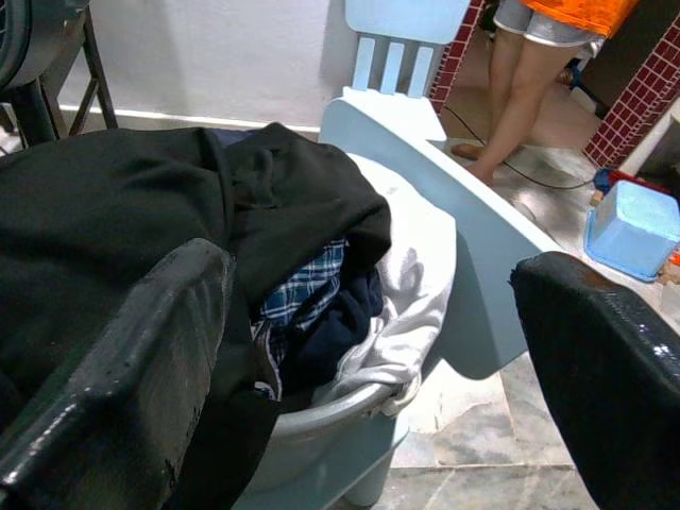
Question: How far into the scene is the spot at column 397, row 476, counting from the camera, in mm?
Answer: 858mm.

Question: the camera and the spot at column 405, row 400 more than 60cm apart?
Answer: No.

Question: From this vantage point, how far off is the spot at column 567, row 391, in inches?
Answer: 3.1in.

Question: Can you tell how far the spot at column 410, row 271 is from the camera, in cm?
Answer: 38.7cm.

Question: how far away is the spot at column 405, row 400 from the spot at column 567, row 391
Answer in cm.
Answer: 28.5cm.

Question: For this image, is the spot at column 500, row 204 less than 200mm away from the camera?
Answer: No.

